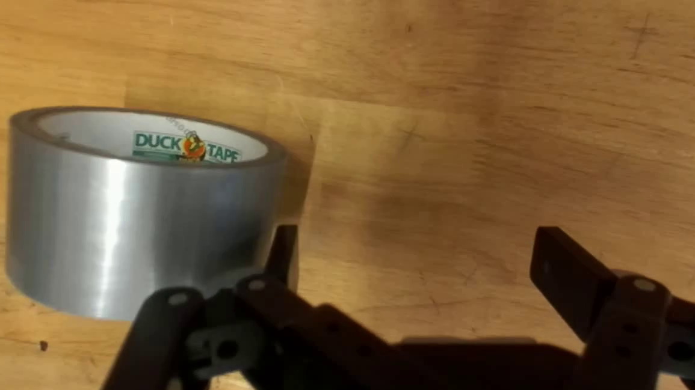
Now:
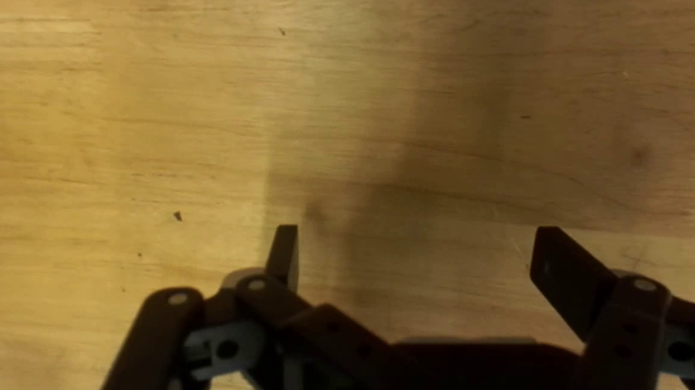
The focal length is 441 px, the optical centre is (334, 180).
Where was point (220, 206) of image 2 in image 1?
[27, 69]
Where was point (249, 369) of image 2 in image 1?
on the gripper
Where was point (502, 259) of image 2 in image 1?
[289, 130]
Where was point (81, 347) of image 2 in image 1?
out of view
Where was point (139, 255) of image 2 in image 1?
out of view
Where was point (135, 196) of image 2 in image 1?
out of view
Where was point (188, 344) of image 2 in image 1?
on the gripper
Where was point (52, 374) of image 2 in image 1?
out of view
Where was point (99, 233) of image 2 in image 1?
out of view
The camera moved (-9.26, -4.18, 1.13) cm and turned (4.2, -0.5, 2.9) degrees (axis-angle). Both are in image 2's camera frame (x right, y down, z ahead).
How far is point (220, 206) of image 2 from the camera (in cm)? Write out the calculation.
Same point in image 1: (27, 69)
Lens distortion: small
Corrected for the turn = (27, 69) rotated by (-4.2, 0.5, -2.9) degrees = (33, 119)
Disparity in x = 33 − 220 = -187 px
Pixels from centre = 33 − 334 = -301 px
Depth = (focal length × move right − pixels from centre × move ahead) / disparity = (441 × (-9.26) − (-301) × 1.13) / (-187) = (-4083.66 − (-340.13)) / (-187) = -3743.53 / (-187) = 20.0 cm
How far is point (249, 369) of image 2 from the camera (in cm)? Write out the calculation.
Same point in image 1: it moves with the camera, so can't triangulate
Depth by eye ≈ 11.5 cm
